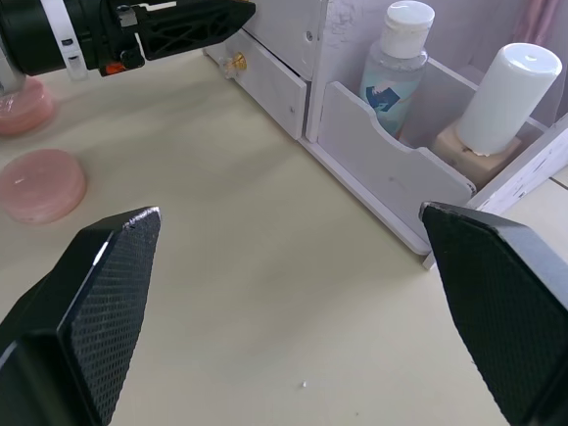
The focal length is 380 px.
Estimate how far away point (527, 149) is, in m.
0.178
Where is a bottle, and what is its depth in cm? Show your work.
Location: (397, 58)
Endpoints: (377, 117), (416, 1)
Apparent size = √((416 − 377)² + (117 − 1)²) = 122 px
True size ≈ 6.2 cm
Distance = focal length × true size ÷ apparent size = 380 × 6.2 ÷ 122 = 19.3 cm
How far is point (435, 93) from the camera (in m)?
0.224
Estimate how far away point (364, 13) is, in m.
0.213
